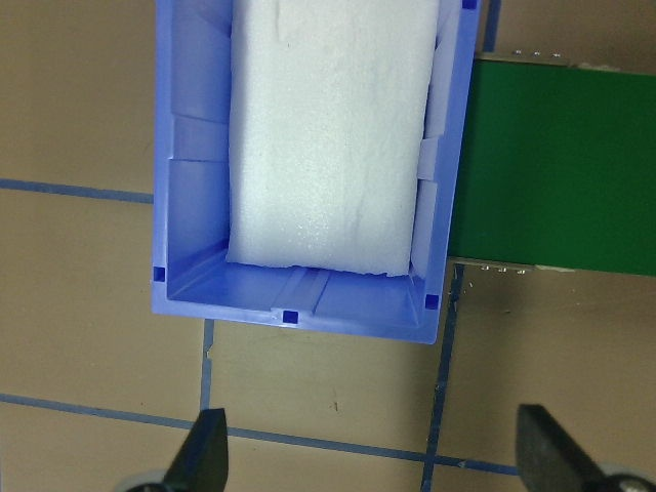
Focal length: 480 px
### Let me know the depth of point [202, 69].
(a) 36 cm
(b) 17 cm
a

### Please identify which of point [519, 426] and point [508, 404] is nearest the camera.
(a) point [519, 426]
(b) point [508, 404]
a

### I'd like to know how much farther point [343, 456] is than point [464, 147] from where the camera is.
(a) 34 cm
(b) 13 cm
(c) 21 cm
b

